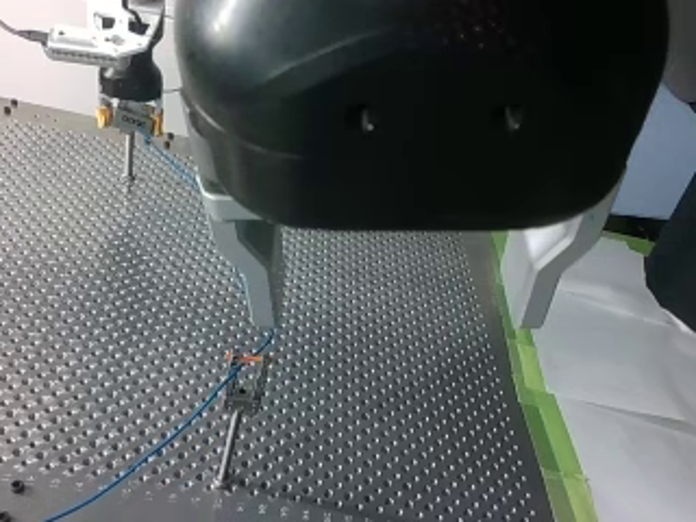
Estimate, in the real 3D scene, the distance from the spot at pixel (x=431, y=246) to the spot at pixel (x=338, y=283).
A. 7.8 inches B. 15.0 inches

A

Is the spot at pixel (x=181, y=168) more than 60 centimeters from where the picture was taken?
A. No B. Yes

B

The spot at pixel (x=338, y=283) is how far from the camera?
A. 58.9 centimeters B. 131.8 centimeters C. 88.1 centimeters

C

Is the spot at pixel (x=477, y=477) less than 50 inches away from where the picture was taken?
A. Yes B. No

A

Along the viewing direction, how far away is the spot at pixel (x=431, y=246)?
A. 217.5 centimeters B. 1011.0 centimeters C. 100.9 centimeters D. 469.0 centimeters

C

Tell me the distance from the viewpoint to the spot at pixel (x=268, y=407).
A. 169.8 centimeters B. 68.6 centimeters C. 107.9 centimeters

B

